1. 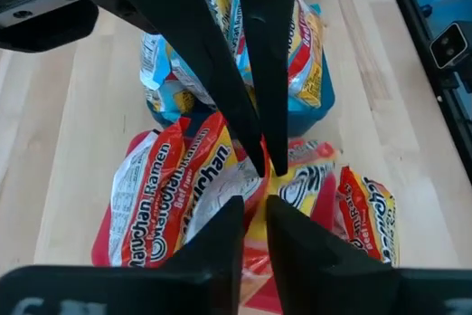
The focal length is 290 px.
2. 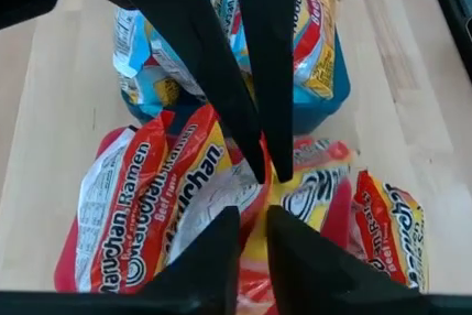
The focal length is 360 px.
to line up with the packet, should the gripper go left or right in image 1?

Right.

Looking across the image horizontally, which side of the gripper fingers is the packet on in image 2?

Right.

